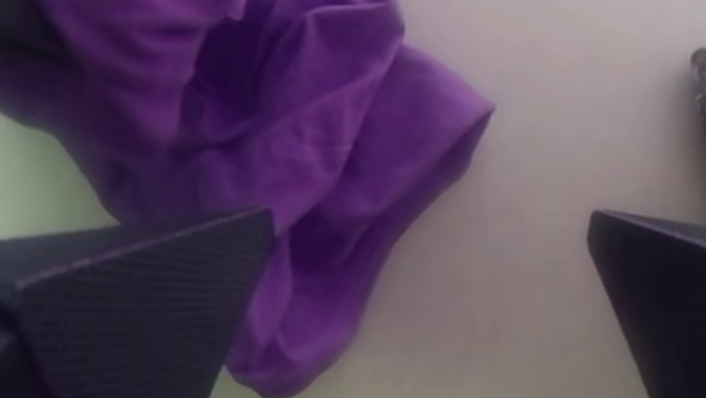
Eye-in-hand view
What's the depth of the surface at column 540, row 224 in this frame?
around 27.6 centimeters
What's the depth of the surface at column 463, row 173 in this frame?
around 28.2 centimeters
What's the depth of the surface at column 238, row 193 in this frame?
around 23.6 centimeters
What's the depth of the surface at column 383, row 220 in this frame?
around 27.3 centimeters
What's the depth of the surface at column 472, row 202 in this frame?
around 28.1 centimeters
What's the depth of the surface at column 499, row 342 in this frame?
around 27.1 centimeters
